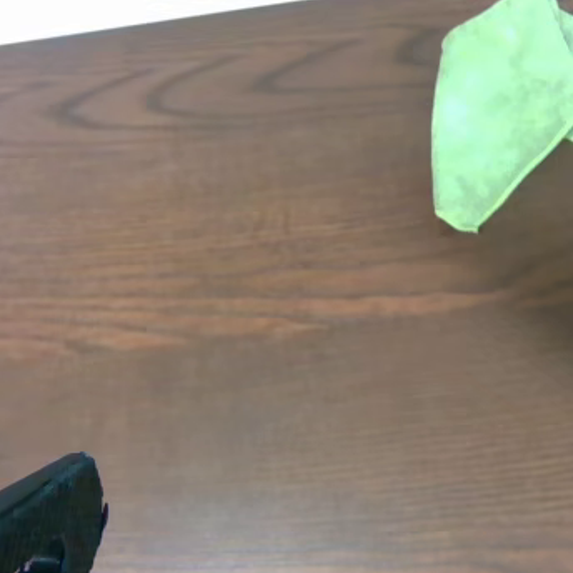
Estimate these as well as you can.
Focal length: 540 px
[INFO] the green cloth at (538, 72) distance (gripper tips): 420mm
